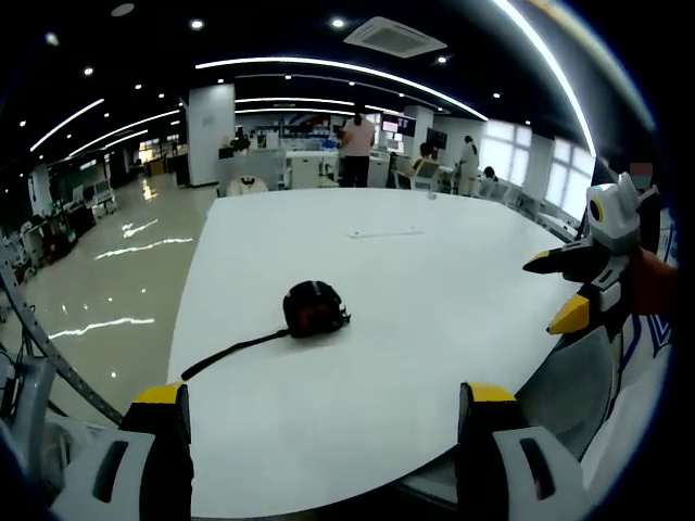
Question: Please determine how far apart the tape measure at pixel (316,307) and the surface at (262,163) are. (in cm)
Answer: 161.5 cm

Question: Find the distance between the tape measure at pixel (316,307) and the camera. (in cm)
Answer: 32.5 cm

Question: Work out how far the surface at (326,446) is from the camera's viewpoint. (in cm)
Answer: 21.5 cm

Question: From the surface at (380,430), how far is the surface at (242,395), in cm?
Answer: 18.3 cm

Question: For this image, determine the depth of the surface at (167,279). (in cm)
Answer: 179.8 cm

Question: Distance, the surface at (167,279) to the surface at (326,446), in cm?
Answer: 224.7 cm

